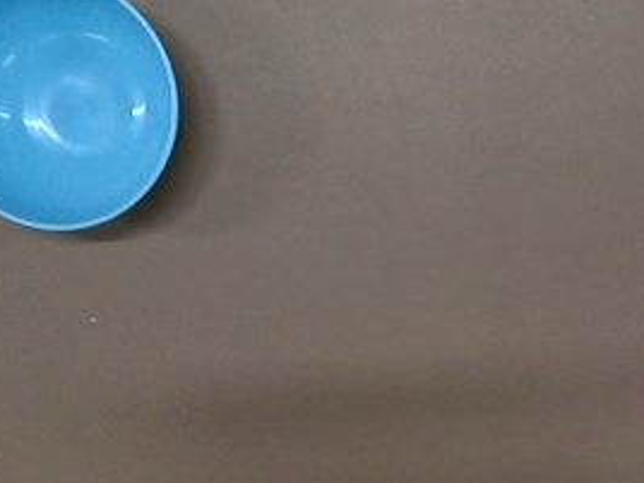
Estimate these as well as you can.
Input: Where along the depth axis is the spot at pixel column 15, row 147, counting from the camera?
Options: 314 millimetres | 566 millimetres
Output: 566 millimetres
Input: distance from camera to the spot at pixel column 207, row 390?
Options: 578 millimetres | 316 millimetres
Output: 578 millimetres
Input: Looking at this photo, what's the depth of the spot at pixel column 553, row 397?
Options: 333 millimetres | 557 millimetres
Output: 557 millimetres
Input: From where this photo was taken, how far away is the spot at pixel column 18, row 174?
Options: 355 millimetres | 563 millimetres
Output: 563 millimetres
